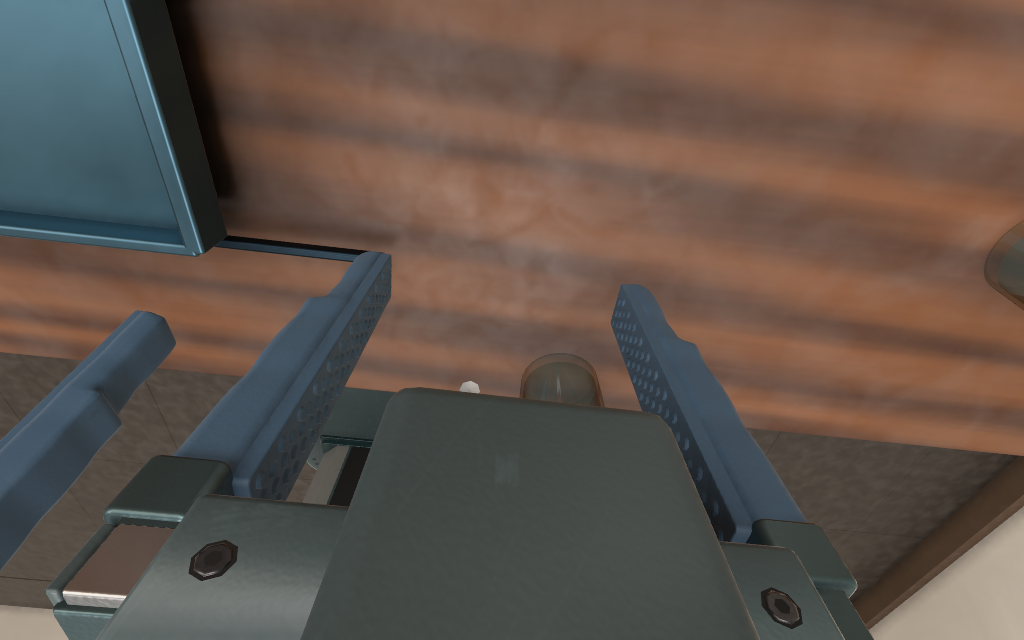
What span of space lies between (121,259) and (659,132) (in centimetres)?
33.8

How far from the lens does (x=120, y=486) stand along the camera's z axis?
1774 millimetres

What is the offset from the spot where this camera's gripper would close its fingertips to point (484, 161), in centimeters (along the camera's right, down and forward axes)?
(-1.3, -7.6, 8.7)

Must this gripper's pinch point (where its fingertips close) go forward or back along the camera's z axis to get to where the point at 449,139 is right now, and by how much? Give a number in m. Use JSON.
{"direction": "forward", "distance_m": 0.081}

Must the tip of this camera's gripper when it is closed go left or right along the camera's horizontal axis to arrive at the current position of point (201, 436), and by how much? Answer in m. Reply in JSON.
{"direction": "left", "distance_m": 0.051}

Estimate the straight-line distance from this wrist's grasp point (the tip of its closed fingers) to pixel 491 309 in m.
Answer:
0.14

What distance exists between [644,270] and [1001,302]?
0.745ft

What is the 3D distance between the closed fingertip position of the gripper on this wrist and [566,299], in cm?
14.1

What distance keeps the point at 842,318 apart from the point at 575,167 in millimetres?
206

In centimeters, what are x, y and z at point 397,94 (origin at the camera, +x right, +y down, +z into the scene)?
(-5.8, -11.5, 23.8)

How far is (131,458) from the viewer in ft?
5.49

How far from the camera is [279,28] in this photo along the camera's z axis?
22.3 cm

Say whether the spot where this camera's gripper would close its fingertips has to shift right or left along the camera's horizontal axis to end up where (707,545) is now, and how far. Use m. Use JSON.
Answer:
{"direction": "right", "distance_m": 0.018}

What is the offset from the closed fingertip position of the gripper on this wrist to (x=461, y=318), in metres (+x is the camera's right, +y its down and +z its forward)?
(-0.032, 0.010, 0.148)

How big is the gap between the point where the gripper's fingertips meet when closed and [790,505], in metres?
0.11

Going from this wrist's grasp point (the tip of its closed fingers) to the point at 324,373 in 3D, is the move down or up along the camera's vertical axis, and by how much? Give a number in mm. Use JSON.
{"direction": "down", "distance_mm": 23}

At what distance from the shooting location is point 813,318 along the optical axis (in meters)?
0.31

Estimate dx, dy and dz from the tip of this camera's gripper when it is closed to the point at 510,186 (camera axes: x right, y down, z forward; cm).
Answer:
(0.2, -6.4, 9.4)

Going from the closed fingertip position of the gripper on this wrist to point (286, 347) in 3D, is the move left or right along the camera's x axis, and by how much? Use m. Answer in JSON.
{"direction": "left", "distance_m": 0.049}

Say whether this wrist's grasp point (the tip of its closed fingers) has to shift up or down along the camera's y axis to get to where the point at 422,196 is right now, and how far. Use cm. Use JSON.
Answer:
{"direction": "up", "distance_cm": 6.0}
